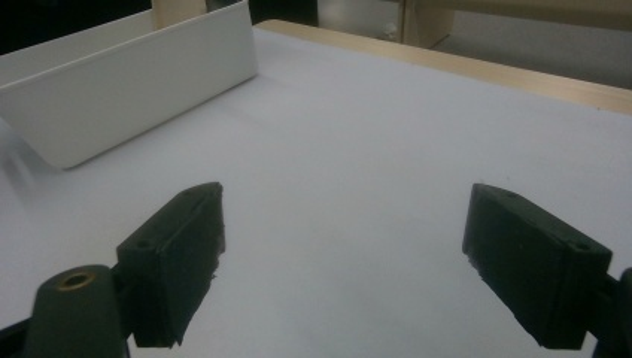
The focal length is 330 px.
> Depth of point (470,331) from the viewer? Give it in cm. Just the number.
17.8
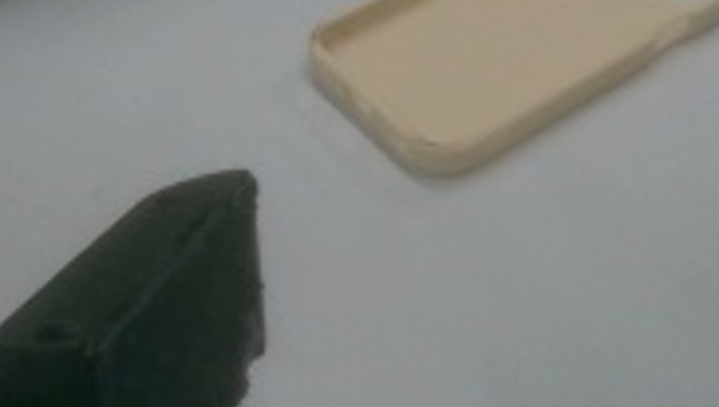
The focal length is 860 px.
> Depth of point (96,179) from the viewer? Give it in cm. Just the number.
27.2
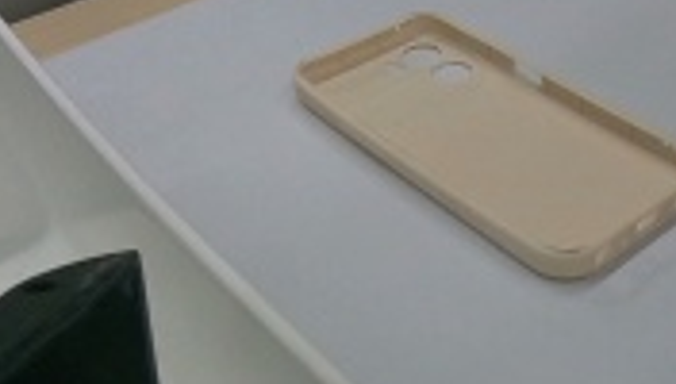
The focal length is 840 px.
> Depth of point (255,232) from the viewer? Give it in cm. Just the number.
30.0
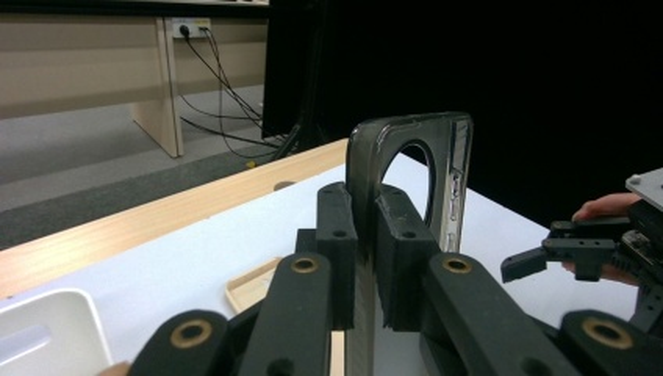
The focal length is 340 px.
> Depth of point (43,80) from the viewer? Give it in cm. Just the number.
125.5
